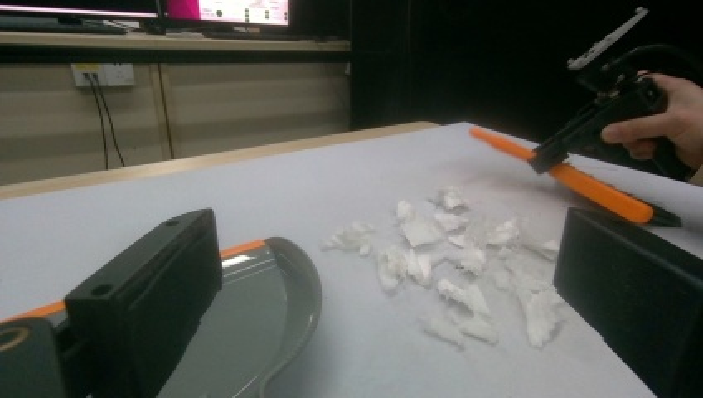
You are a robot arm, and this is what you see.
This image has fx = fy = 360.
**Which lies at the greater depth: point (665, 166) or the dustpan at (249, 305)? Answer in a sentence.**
Between point (665, 166) and the dustpan at (249, 305), the more distant from the lens is point (665, 166).

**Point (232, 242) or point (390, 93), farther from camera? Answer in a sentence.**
Between point (232, 242) and point (390, 93), the more distant from the lens is point (390, 93).

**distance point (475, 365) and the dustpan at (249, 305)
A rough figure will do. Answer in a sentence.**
Taking depth into account, point (475, 365) and the dustpan at (249, 305) are 6 inches apart.

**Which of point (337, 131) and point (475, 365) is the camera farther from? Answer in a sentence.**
Comparing how far point (337, 131) and point (475, 365) are from the camera, the farther is point (337, 131).

